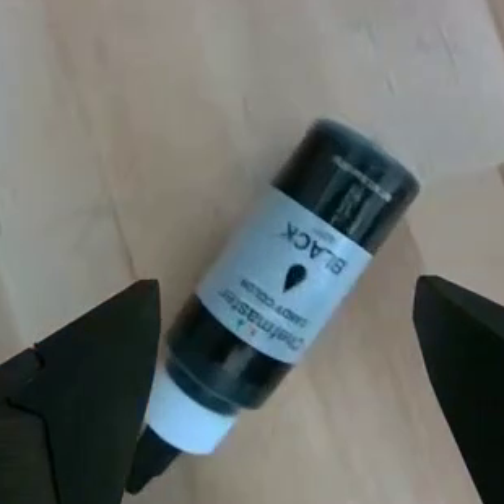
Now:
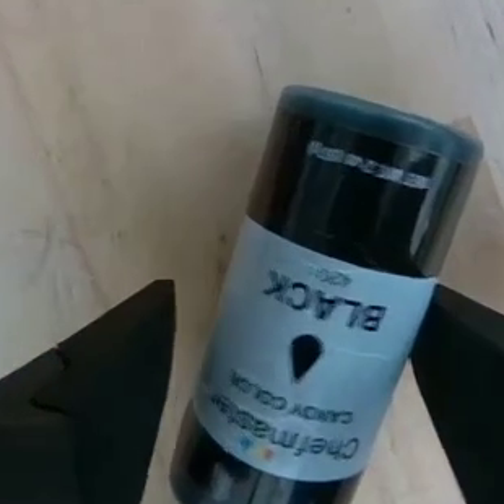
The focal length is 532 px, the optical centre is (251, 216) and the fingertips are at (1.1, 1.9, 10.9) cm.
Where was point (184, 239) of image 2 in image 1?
[189, 214]
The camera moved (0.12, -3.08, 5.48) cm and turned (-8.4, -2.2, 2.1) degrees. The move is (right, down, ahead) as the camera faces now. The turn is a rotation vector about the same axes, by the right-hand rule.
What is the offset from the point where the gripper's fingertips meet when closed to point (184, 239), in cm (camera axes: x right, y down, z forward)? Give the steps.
Match in image 1: (189, 214)
Lens distortion: small
With the camera's turn undone = (189, 214) rotated by (8.4, 2.2, -2.1) degrees = (208, 137)
Shift in y = 137 - 239 = -102 px
Pixels from centre = 137 - 216 = -79 px
Depth = (focal length · move down - pixels from centre · move ahead) / shift = (532 · (-3.08) - (-79) · 5.48) / (-102) = (-1638.56 - (-432.92)) / (-102) = -1205.64 / (-102) = 11.8 cm
Right of the camera = (x - centre x) · depth / focal length = (184 - 251) · 11.8 / 532 = -1.5 cm
Down from the camera = (y - centre y) · depth / focal length = (239 - 216) · 11.8 / 532 = 0.5 cm
Offset = (right, down, depth) - fingertips = (-1.5, 0.5, 11.8) - (1.1, 1.9, 10.9) = (-2.6, -1.4, 0.9) cm
Would closing now pinch that exact spot? maybe
